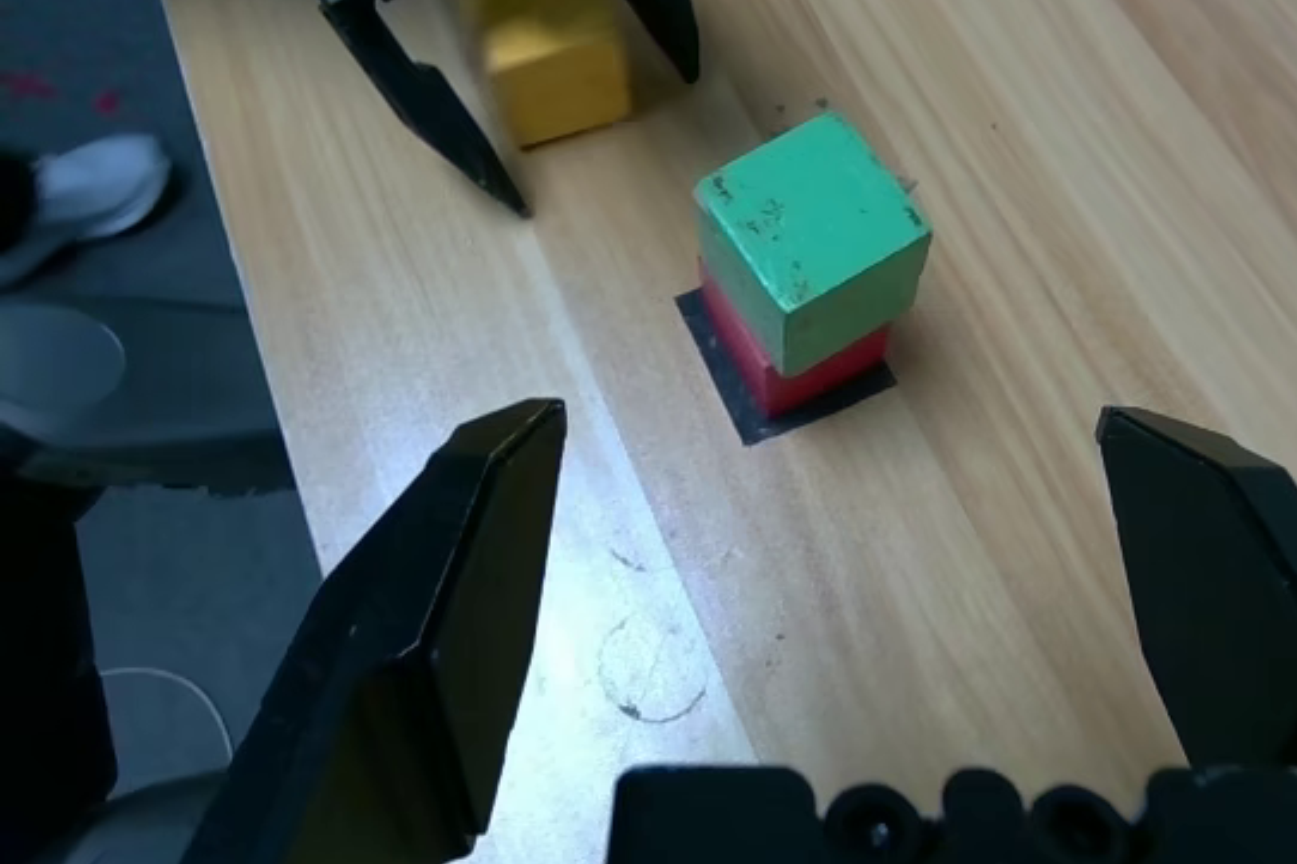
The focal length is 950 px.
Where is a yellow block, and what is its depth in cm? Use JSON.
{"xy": [546, 46], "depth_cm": 27.9}
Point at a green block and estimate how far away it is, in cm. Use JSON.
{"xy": [810, 238], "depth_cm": 21.4}
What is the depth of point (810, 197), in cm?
21.9
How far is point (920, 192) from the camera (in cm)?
30.3
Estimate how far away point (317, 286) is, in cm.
29.6
